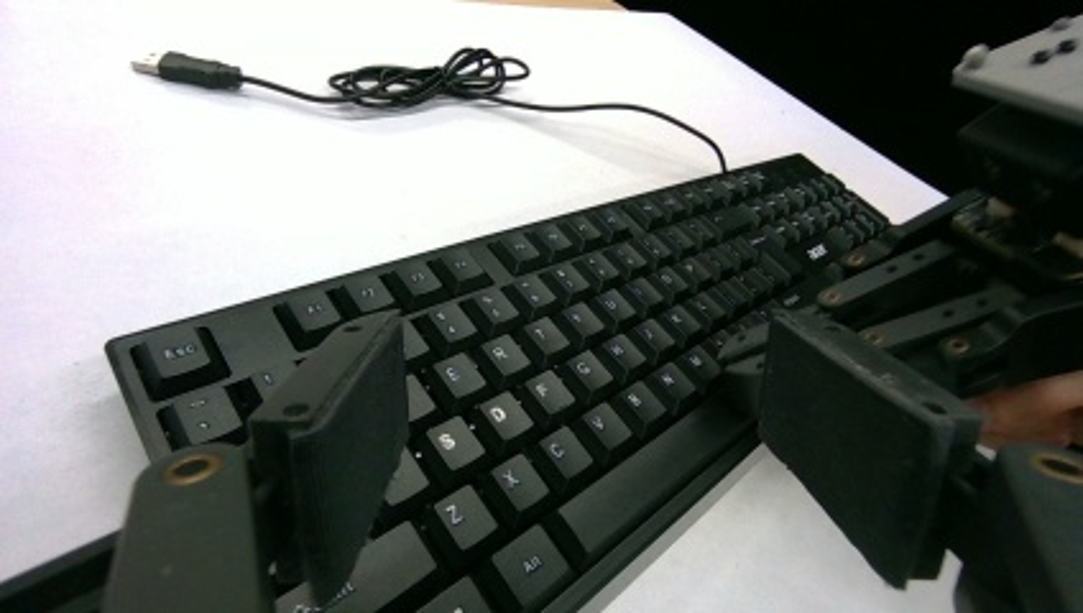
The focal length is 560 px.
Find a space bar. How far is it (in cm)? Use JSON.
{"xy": [598, 517], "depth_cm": 15.9}
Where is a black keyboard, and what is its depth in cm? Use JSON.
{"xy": [575, 315], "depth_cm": 20.9}
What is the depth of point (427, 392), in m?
0.172
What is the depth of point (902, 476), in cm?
7.1
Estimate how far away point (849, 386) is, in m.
0.079
